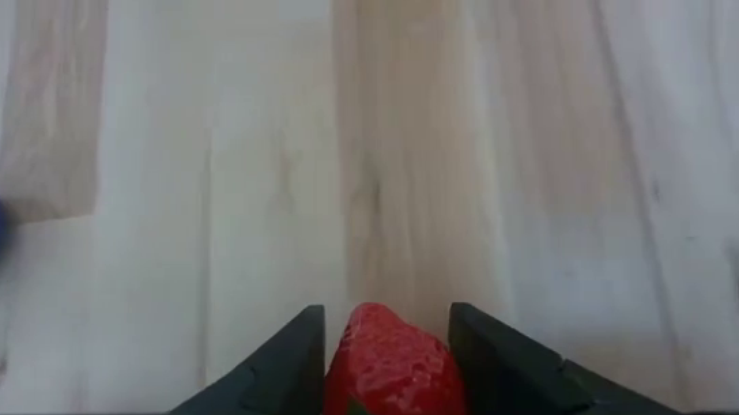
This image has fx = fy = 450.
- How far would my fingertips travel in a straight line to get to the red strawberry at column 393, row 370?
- Estimated at 2.1cm.
